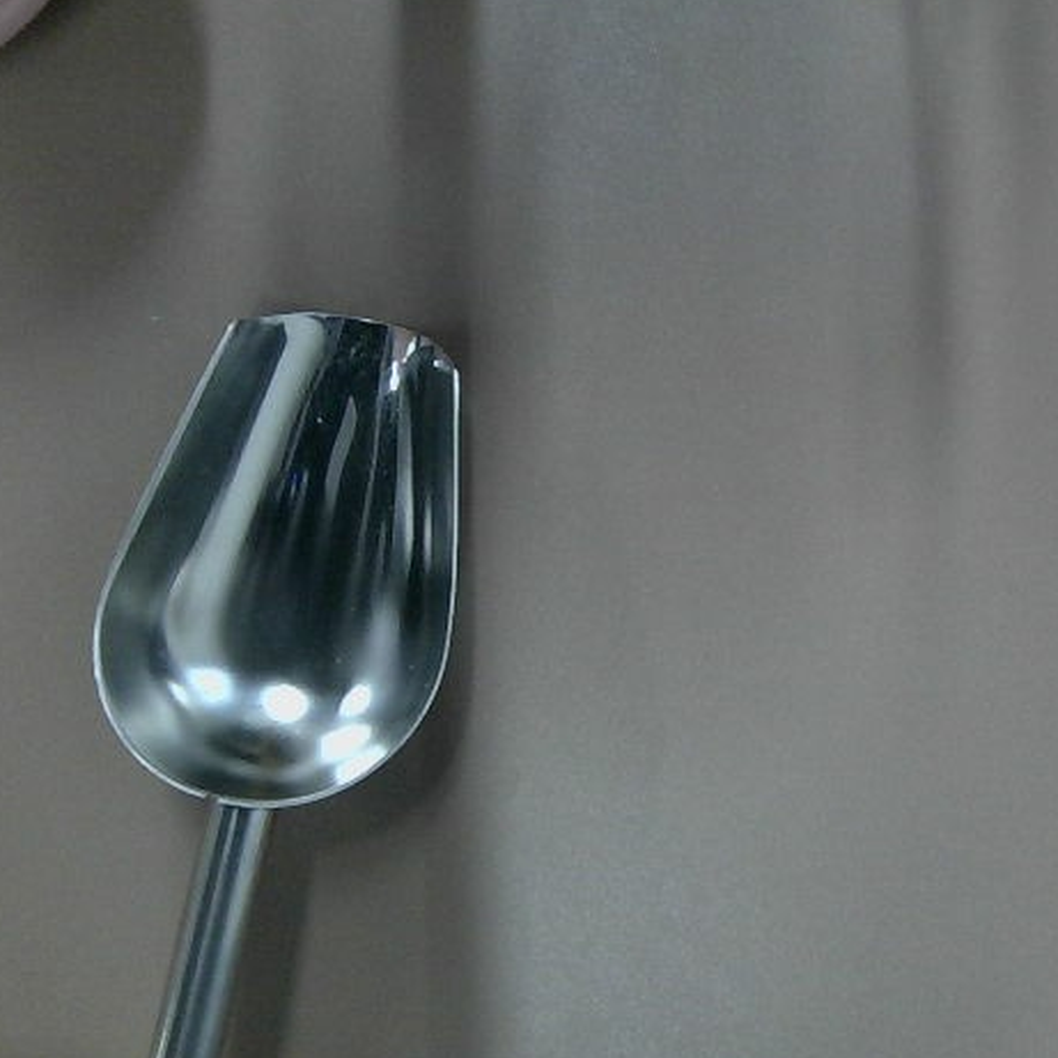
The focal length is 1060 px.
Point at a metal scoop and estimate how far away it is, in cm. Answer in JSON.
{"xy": [276, 616], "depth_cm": 28.7}
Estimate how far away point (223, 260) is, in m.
0.328
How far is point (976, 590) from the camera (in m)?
0.340
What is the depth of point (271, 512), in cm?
29.1
